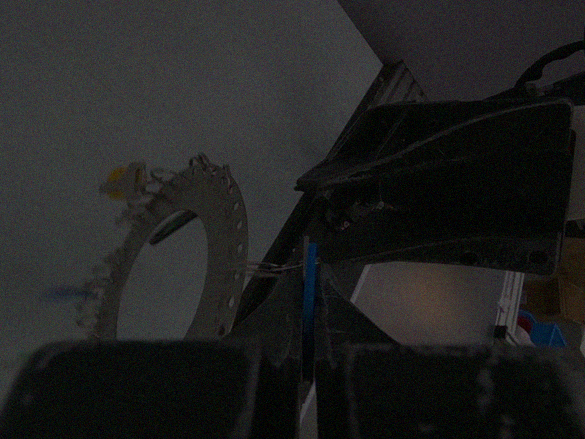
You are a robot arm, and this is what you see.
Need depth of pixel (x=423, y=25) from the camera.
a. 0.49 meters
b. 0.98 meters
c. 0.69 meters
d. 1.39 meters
c
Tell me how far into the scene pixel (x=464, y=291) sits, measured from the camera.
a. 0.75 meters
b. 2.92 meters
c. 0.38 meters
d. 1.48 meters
a
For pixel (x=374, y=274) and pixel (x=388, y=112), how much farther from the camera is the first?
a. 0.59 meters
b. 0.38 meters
b
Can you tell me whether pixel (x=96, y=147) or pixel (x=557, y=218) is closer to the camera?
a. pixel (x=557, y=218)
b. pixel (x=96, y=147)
a
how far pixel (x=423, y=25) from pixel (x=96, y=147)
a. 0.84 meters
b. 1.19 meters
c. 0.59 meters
c
